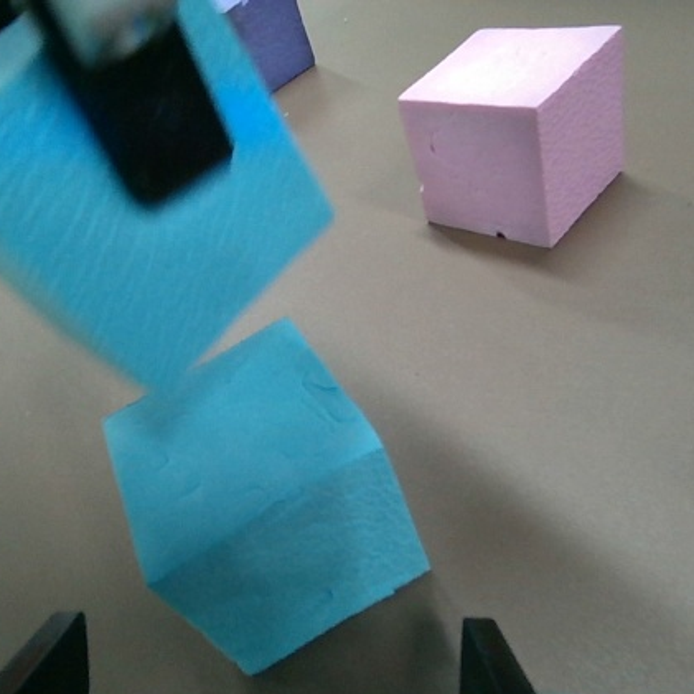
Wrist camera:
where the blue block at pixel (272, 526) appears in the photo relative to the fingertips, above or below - Above
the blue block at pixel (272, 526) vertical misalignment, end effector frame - Up: 3 cm
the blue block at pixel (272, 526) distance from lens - 15 cm
